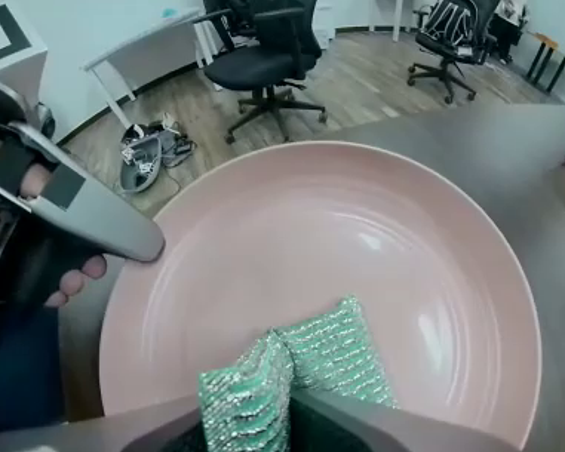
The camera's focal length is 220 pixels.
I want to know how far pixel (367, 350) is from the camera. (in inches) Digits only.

4.4

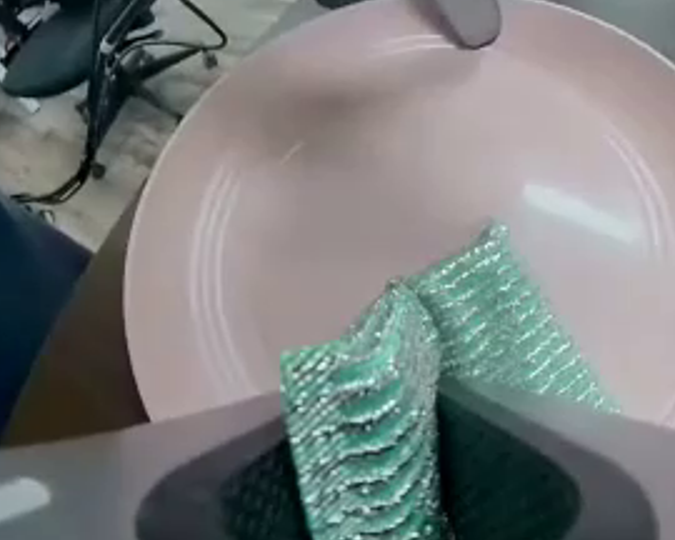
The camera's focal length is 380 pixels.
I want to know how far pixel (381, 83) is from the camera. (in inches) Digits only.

6.8

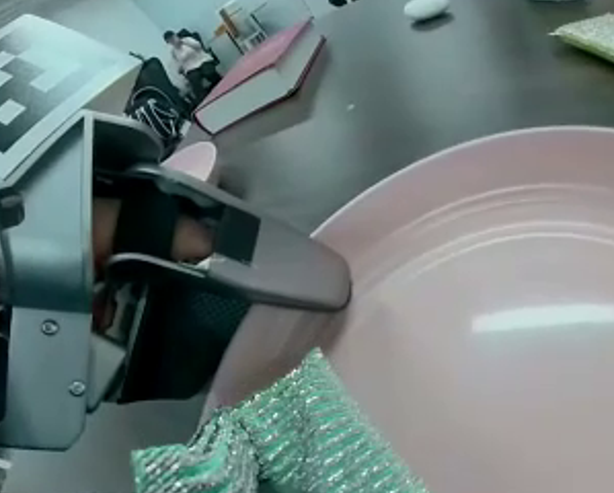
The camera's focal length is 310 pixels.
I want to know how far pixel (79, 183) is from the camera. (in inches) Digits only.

2.9

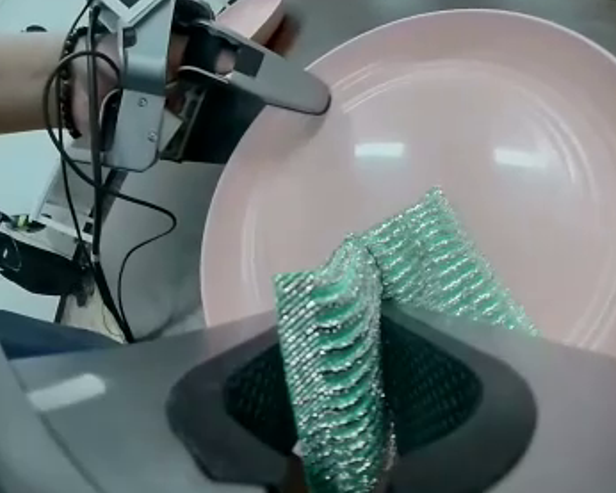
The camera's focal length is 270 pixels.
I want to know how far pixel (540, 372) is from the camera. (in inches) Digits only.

2.0

